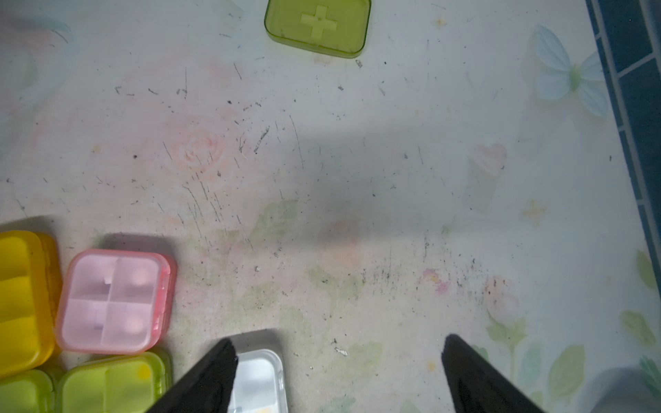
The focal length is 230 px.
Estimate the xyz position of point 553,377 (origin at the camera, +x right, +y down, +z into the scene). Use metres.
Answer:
(0.208, 0.144, 0.217)

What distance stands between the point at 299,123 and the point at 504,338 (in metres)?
0.27

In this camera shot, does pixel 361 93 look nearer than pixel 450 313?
No

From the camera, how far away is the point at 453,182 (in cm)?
23.4

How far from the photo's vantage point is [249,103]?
22.7cm

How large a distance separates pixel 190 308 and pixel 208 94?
0.18 metres

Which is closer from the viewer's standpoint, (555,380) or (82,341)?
(82,341)

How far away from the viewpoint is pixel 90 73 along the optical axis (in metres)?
0.22

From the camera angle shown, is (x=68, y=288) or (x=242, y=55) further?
(x=242, y=55)

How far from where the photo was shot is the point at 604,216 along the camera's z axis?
0.24m

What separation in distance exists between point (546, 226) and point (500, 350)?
0.12m

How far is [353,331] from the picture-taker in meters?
0.21

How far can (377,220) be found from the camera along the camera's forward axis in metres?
0.22

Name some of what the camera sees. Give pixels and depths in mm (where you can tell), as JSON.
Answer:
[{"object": "green lid", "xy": [318, 26], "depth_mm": 239}, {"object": "clear pillbox", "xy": [257, 378]}, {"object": "pink pillbox", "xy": [113, 299], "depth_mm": 180}]

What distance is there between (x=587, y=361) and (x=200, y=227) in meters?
0.38

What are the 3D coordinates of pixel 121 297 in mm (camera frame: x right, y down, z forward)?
(-165, 61, 181)

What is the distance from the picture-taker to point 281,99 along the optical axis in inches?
9.04

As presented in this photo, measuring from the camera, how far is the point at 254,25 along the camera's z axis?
238 millimetres
